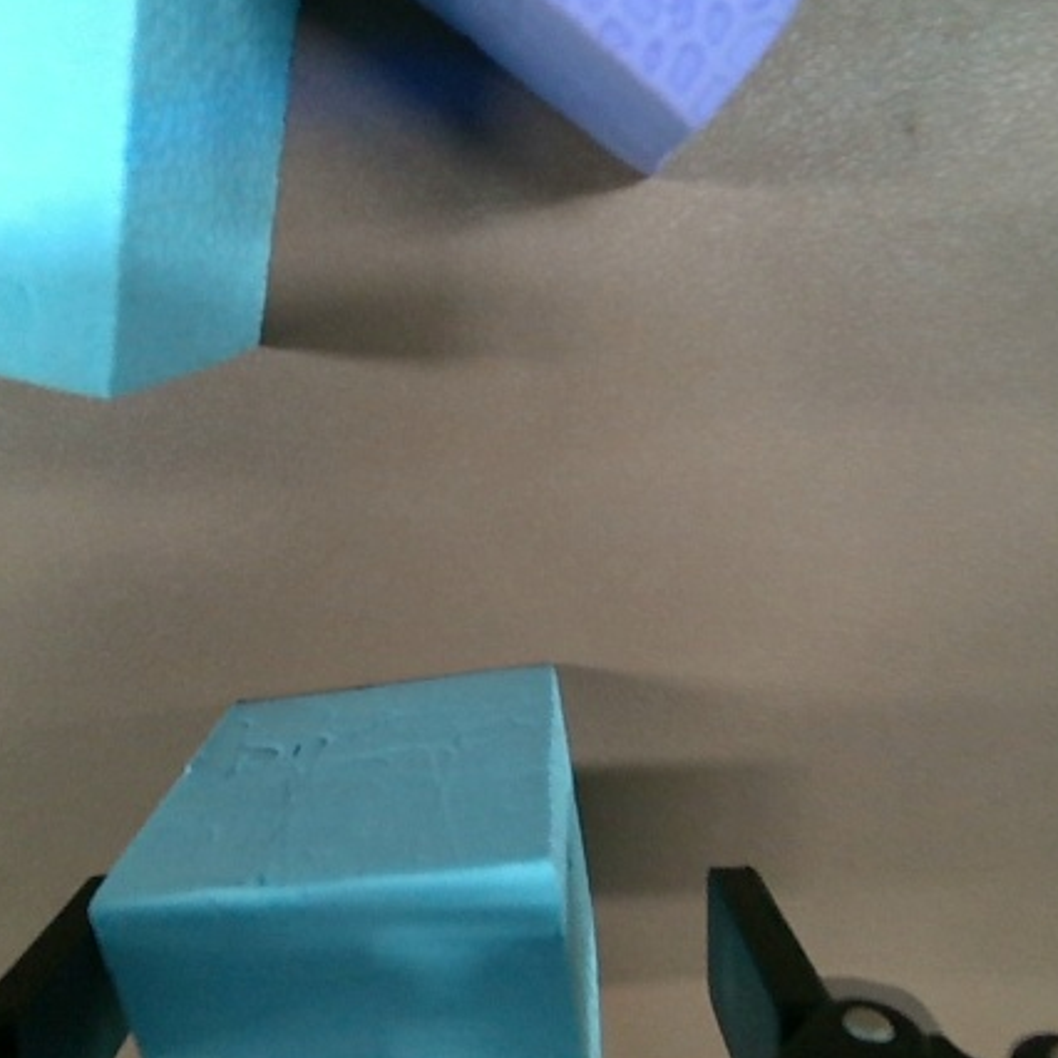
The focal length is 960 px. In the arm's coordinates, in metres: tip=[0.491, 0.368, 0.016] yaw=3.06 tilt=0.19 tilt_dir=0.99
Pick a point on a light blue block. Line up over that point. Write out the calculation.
Light blue block: pixel (363, 930)
Spot straight below the gripper: (426, 882)
Offset right in the picture ~ -0.001 m
Offset up in the picture ~ 0.025 m, after correcting for the viewing angle (in raw pixels, the point is below the landing spot)
Picture right, in the arm's axes = (cos(yaw), sin(yaw)) = (cos(3.06), sin(3.06)) = (-0.997, 0.082)
Picture up, in the arm's axes = (-sin(yaw), cos(yaw)) = (-0.082, -0.997)
Move = offset right * picture right + offset up * picture up = -0.001 * (-0.997, 0.082) + 0.025 * (-0.082, -0.997) = (-0.001, -0.025) m
New position = tip + move = (0.491, 0.368) + (-0.001, -0.025) = (0.490, 0.343) m
Distance to move = sqrt((-0.001)**2 + (-0.025)**2) = 0.025 m
Already lined up (within 0.02 m)? 0.025 >= 0.02, so no
